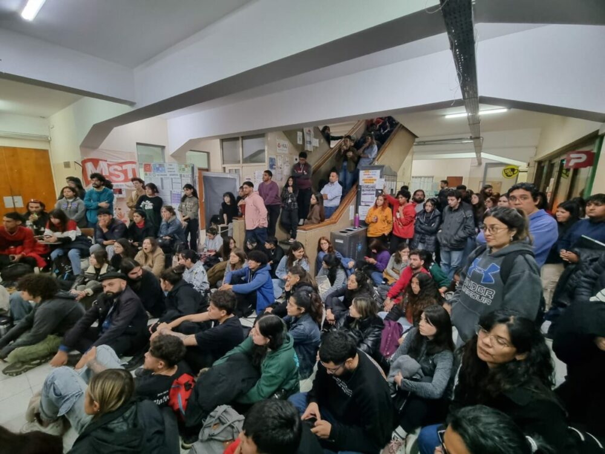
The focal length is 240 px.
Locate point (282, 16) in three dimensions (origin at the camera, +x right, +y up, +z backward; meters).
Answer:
(-0.19, 1.96, -2.26)

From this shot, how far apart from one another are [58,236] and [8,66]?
222 centimetres

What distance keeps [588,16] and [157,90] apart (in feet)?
14.9

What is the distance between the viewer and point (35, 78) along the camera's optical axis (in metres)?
3.05

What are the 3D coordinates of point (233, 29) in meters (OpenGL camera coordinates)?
(-0.74, 2.12, -2.60)

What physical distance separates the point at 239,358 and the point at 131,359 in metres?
1.37

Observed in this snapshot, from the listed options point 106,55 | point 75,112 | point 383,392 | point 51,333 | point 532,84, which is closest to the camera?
point 383,392

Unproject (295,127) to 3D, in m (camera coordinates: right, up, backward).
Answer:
(-0.14, 1.99, -4.84)

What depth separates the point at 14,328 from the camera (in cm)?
222

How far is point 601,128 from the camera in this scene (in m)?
2.89

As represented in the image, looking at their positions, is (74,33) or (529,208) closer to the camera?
(529,208)

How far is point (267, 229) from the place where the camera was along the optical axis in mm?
4785

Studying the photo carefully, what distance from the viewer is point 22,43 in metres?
2.91

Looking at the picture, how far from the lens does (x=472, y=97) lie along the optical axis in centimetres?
274

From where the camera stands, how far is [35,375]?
215cm

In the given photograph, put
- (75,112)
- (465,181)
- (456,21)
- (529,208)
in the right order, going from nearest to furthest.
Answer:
(456,21) < (529,208) < (75,112) < (465,181)

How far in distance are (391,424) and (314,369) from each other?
3.45 ft

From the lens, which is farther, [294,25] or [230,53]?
[230,53]

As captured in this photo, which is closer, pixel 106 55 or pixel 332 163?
pixel 106 55

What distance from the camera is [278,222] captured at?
539 cm

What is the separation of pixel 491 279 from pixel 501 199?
5.32 feet

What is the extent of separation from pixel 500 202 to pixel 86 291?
4.68 metres

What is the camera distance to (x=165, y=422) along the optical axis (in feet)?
4.68
